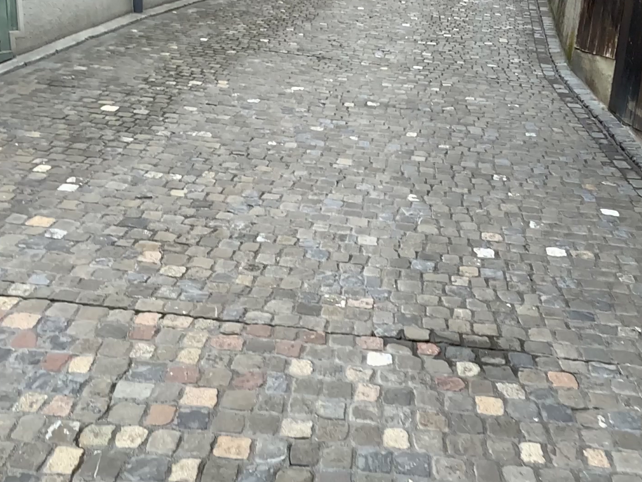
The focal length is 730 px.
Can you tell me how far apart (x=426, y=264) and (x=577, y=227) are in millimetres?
1009

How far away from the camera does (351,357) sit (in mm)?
2495

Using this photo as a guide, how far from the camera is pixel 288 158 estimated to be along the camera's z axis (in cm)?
433

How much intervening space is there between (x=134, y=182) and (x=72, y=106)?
1547 mm

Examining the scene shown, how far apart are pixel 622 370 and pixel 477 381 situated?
1.79ft

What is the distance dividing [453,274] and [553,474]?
121cm

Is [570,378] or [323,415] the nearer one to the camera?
[323,415]

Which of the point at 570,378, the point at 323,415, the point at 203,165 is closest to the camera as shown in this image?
the point at 323,415

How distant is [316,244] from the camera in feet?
10.9

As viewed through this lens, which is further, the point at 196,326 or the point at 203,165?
the point at 203,165

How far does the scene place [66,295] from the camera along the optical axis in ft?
9.01

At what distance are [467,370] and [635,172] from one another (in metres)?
2.69

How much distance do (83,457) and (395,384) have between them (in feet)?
3.20

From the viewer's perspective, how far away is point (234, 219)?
3471 millimetres

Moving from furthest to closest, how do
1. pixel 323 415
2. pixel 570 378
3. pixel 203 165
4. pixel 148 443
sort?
pixel 203 165 > pixel 570 378 > pixel 323 415 > pixel 148 443

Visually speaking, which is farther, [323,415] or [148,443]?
[323,415]

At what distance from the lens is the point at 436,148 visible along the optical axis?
4651mm

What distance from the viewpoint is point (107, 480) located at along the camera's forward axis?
1.92m

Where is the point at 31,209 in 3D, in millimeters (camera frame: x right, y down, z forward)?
(-1332, -143, 3408)

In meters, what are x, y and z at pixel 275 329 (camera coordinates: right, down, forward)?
(-0.16, 0.32, 2.62)

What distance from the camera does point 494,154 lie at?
182 inches

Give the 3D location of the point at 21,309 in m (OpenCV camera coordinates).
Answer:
(-1.07, 0.25, 2.64)

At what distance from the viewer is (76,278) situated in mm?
2866
